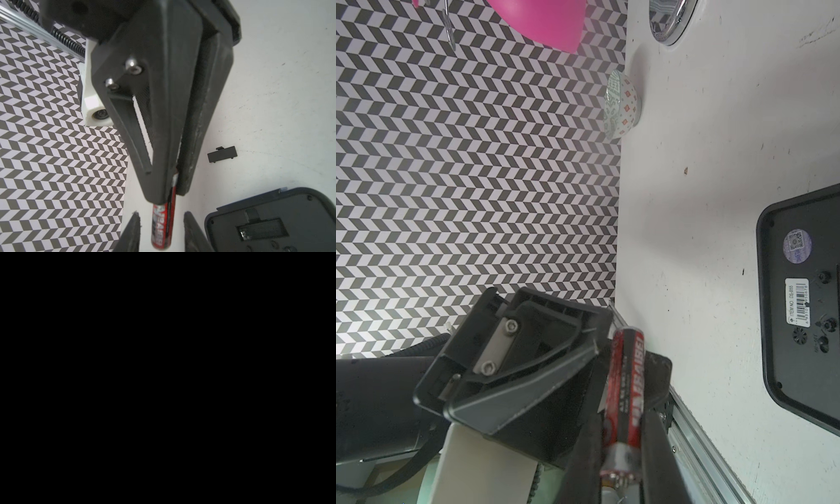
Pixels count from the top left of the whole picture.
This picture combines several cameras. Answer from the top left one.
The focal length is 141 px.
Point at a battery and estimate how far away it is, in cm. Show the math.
Location: (160, 227)
Endpoints: (153, 209), (174, 211)
Span in the image = √((174 - 153)² + (211 - 209)²) = 21 px
True span ≈ 1.3 cm
Distance from the camera = focal length · true span / span in the image = 141 · 1.3 / 21 = 8.7 cm
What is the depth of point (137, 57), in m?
0.06
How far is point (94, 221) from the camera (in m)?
0.50
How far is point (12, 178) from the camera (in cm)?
40.2
